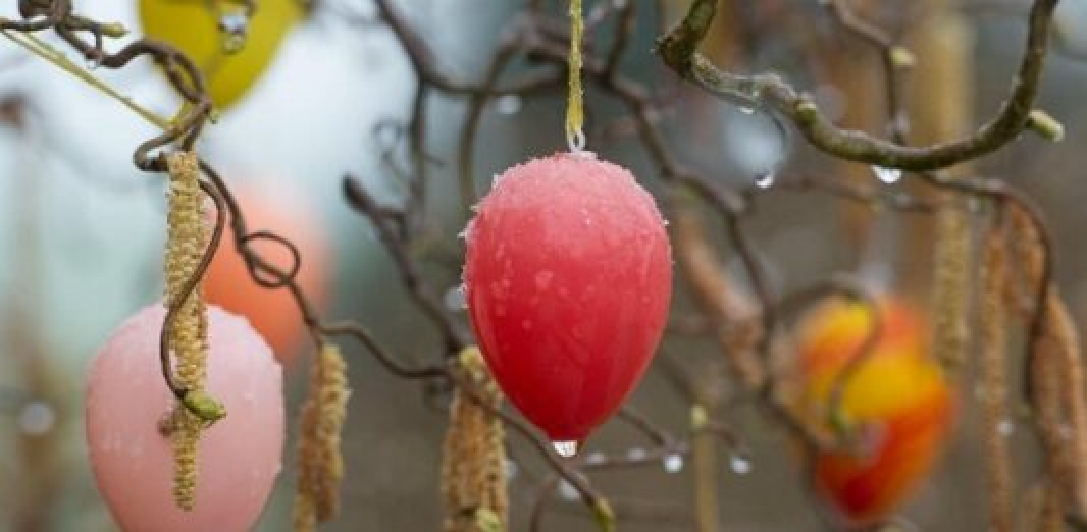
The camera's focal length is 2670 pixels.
width check, the red egg ornament at (567, 288) vs 60 mm: is it wider
(yes/no)
No.

how long the red egg ornament at (567, 288) is?
Around 58 mm.

Camera distance of the red egg ornament at (567, 288)?
Around 513 mm.

To grasp the catkin at (186, 316), what opening width is needed?
Around 6 mm.

Checking: how far is the catkin at (186, 316) from my camera right now?
Around 522 mm.

